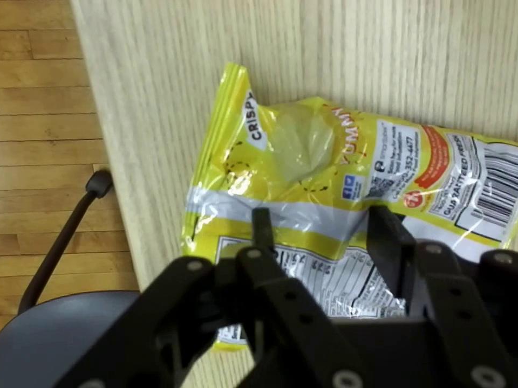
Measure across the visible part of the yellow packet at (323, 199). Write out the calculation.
Physical span ≈ 14.0 cm
Opposite edges: (196, 167), (506, 247)
Span in the image = √((506 - 196)² + (247 - 167)²) = 320 px
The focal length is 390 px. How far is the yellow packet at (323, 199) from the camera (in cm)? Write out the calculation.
Distance = focal length · physical span / span in the image = 390 · 14.0 / 320 = 17.1 cm
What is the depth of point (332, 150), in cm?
16.1
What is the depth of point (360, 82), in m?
0.18
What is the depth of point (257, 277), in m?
0.11
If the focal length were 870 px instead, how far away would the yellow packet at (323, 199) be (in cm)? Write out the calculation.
Distance = focal length · physical span / span in the image = 870 · 14.0 / 320 = 38.1 cm
